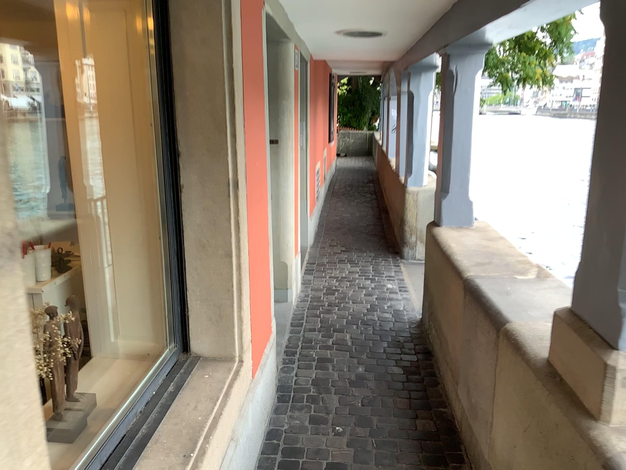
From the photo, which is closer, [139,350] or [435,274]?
[139,350]

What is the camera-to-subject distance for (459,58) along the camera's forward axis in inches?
124

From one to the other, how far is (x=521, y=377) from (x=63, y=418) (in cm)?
147

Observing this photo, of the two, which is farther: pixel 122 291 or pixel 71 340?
pixel 122 291

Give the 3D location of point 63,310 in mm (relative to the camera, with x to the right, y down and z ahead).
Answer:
(-771, 239, 1641)

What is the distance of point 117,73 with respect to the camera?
1.90 meters

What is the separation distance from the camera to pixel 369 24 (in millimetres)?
3613

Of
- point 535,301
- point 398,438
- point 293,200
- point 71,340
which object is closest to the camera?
point 71,340

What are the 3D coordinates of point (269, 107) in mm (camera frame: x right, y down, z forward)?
(-233, -765, 3119)

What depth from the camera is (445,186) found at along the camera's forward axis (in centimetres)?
342

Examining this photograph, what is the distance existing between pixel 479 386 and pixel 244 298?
1.03 meters

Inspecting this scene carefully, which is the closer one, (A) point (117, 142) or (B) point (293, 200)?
(A) point (117, 142)

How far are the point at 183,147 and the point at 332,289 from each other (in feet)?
9.45

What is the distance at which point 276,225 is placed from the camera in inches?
140

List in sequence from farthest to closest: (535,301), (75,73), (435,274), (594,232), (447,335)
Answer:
1. (435,274)
2. (447,335)
3. (535,301)
4. (75,73)
5. (594,232)

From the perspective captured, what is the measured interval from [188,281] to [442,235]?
1.83 meters

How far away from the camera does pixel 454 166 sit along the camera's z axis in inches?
132

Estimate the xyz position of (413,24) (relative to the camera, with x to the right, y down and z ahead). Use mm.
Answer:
(725, -1447, 3572)

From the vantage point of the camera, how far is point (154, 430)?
1.57 m

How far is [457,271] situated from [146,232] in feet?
4.89

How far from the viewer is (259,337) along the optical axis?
239cm

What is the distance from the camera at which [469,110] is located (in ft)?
10.7

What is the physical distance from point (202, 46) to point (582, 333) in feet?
4.81
